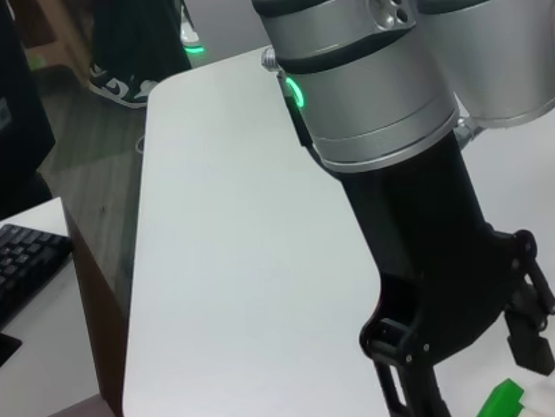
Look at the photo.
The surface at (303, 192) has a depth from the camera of 0.56 m.
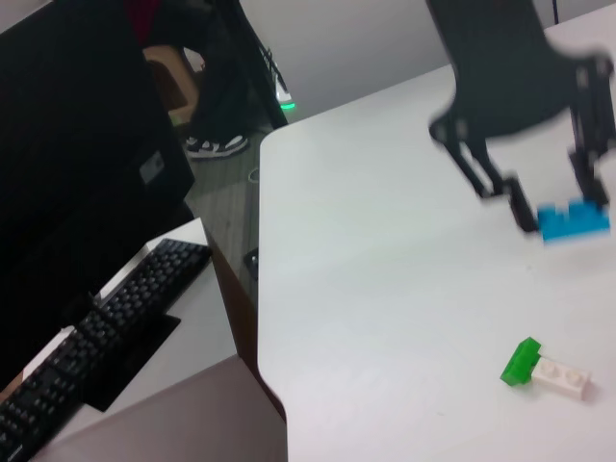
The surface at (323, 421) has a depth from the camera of 0.42 m.
